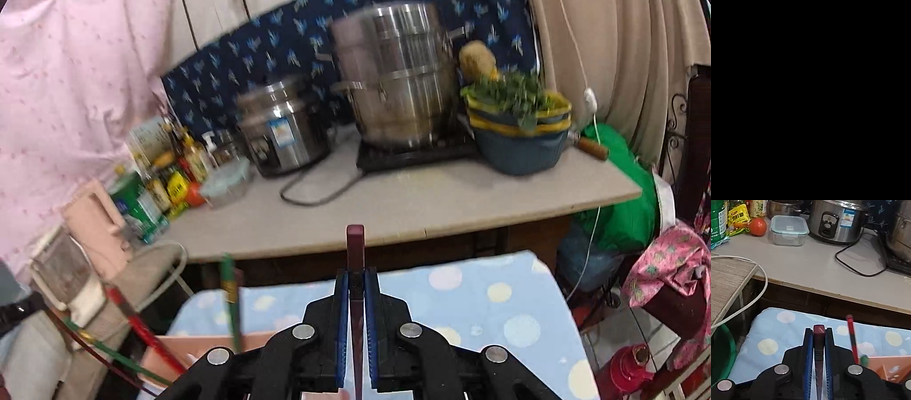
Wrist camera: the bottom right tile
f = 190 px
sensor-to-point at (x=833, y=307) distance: 70.3 cm
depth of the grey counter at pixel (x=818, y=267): 62.1 cm
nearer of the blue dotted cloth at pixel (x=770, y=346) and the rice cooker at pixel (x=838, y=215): the blue dotted cloth
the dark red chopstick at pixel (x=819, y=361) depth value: 12.3 cm
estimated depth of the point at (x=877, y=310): 65.1 cm
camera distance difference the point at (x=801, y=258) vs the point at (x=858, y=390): 58.3 cm
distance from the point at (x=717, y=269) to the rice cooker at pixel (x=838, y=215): 48.2 cm
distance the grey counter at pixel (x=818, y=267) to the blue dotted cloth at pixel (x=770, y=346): 32.1 cm
